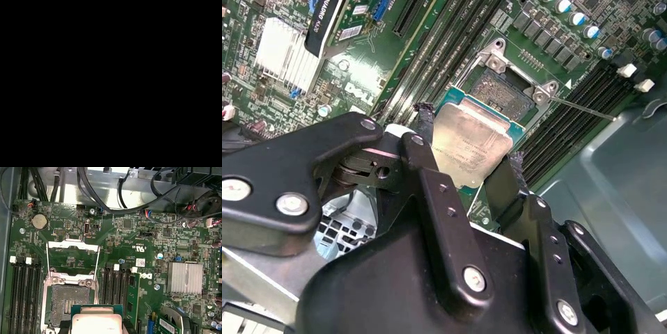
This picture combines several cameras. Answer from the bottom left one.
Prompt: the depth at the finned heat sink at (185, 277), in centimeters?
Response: 24.3 cm.

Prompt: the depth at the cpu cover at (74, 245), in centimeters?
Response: 24.9 cm.

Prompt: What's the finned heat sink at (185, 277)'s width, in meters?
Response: 0.047 m.

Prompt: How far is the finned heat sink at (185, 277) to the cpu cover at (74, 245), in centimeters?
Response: 16.0 cm.

